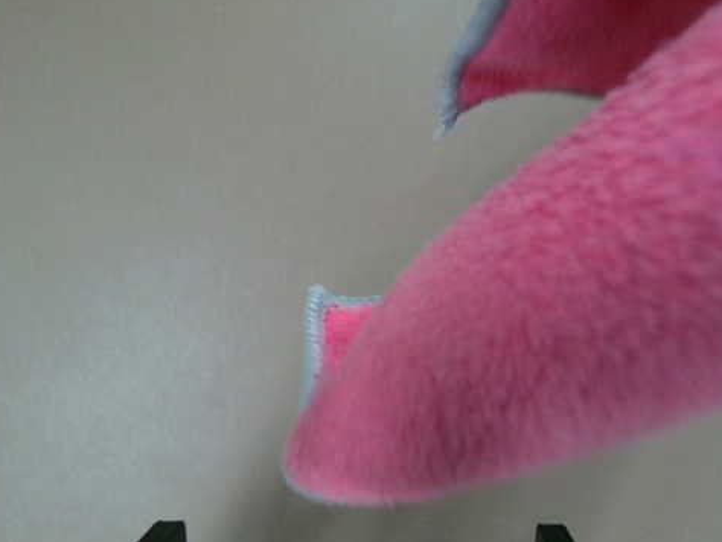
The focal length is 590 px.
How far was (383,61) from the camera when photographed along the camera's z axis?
1.049ft

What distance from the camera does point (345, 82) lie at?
31.4 centimetres

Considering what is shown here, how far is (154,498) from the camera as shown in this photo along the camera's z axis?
0.256 m

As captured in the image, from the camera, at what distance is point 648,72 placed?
96 millimetres

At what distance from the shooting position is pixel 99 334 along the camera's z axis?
269 millimetres

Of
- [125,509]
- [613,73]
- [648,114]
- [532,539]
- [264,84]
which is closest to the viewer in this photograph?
[648,114]

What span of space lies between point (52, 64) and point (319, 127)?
12.6cm

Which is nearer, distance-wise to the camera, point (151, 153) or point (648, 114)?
point (648, 114)

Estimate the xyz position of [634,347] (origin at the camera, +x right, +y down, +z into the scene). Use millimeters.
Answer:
(46, 13, 96)

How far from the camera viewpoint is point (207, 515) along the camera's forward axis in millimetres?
257

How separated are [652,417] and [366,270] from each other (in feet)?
0.666

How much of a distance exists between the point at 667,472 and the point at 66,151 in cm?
33.8

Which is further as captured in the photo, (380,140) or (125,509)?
(380,140)

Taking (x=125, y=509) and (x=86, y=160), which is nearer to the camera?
(x=125, y=509)

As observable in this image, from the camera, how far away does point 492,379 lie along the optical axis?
0.370 feet

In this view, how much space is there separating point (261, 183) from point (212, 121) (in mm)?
39

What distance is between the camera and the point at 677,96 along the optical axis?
0.090m

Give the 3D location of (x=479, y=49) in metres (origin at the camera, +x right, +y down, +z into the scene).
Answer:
(0.034, -0.062, 0.169)

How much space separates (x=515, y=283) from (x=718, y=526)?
27.6 cm

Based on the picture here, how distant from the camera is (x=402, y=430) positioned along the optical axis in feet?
0.415

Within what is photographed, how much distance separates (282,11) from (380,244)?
0.132 meters

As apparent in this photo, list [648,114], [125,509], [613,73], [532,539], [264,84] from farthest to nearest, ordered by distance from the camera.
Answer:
1. [264,84]
2. [532,539]
3. [125,509]
4. [613,73]
5. [648,114]

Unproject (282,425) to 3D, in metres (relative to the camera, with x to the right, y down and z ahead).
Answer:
(-0.036, 0.072, 0.271)
